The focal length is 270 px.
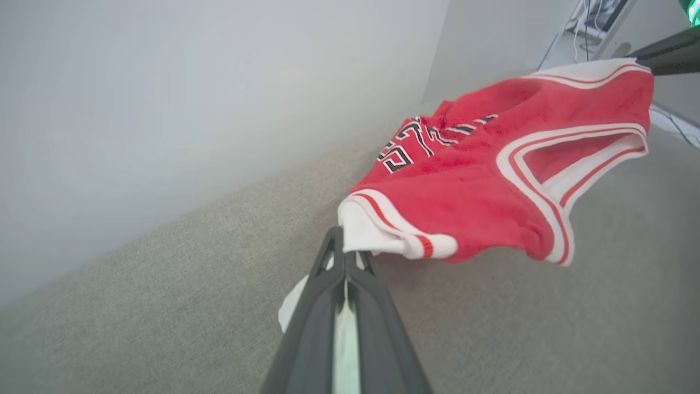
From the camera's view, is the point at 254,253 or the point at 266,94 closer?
the point at 254,253

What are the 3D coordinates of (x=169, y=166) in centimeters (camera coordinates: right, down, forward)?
(-25.9, -6.1, 38.2)

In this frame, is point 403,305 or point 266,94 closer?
point 403,305

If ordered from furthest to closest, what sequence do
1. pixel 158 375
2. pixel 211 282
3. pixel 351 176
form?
1. pixel 351 176
2. pixel 211 282
3. pixel 158 375

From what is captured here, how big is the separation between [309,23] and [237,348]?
0.410 meters

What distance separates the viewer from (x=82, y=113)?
28.3cm

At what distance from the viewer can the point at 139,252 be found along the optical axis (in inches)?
9.64

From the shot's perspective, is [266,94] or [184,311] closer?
[184,311]

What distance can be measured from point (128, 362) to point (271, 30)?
389 mm

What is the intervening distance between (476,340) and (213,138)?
412 mm

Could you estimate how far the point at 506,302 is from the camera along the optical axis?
0.228 metres

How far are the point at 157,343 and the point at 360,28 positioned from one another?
19.05 inches

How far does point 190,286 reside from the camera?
0.728ft

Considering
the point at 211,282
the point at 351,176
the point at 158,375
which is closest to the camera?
the point at 158,375

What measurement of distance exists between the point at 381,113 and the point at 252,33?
320 millimetres

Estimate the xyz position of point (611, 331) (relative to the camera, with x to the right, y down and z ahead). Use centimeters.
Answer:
(23.0, 10.9, 22.4)

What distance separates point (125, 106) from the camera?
1.002 feet

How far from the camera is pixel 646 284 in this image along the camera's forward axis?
262 millimetres

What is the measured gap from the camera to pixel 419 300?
223 mm

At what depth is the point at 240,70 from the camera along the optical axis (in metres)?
0.361

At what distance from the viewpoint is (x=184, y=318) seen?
20.3cm

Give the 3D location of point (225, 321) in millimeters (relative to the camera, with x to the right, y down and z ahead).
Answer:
(-95, 87, 203)

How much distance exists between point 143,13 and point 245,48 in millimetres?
114
